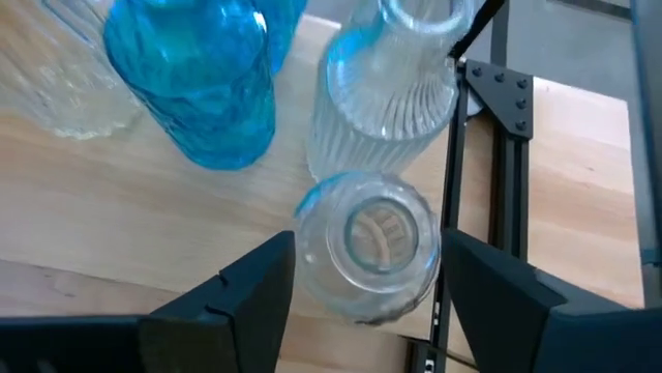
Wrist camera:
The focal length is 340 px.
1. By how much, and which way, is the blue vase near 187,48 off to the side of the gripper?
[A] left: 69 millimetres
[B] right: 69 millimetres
[A] left: 69 millimetres
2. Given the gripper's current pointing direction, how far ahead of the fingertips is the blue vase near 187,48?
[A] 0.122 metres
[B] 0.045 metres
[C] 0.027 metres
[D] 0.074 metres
[B] 0.045 metres
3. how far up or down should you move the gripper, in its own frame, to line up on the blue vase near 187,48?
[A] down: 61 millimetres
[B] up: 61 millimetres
[B] up: 61 millimetres
